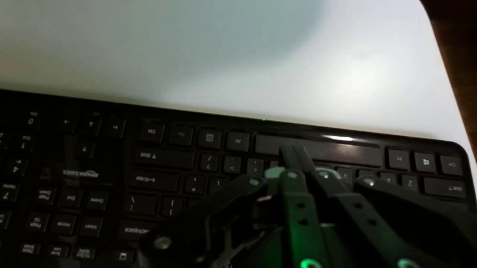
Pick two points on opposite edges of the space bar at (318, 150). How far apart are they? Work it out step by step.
True size ~ 1.6 cm
Edge pixels: (318, 160), (320, 141)
Size in the image = sqrt((320 - 318)**2 + (160 - 141)**2) = 19 px
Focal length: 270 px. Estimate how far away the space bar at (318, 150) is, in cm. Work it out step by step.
Distance = focal length * true size / size in the image = 270 * 1.6 / 19 = 22.7 cm
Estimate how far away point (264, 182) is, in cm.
12.6
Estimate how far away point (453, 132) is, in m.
0.263
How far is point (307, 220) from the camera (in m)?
0.089
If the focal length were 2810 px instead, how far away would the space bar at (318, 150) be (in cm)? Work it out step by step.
Distance = focal length * true size / size in the image = 2810 * 1.6 / 19 = 236.6 cm
